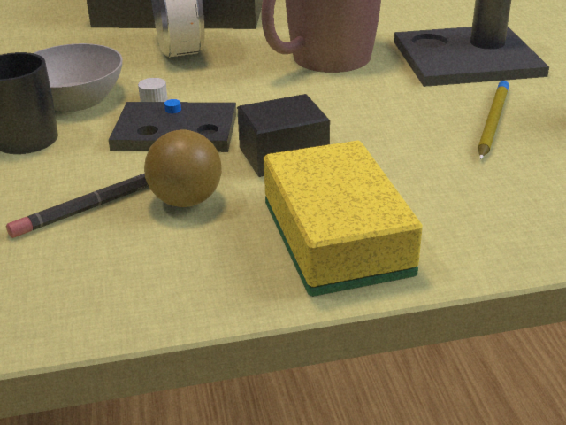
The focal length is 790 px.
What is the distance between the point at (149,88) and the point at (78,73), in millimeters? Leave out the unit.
81
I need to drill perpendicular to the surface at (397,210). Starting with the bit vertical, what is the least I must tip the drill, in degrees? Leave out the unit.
0
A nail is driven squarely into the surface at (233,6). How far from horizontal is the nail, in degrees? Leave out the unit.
0
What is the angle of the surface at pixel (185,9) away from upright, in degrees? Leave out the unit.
14
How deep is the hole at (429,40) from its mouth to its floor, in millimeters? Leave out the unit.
5
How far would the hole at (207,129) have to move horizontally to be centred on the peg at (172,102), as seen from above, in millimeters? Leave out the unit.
42
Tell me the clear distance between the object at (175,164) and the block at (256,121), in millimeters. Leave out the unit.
28
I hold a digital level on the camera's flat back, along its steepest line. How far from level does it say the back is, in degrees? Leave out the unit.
56
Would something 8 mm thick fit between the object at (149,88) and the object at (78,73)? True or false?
true
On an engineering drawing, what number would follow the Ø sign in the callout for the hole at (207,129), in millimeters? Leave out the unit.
15
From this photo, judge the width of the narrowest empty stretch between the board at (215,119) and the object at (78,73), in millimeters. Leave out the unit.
19
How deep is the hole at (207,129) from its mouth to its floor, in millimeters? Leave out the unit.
5
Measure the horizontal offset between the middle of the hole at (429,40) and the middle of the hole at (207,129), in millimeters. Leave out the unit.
242
